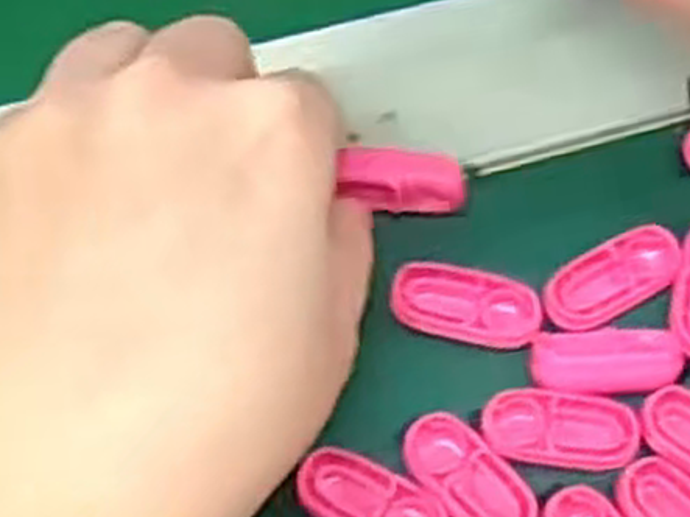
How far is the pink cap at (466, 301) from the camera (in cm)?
28.1
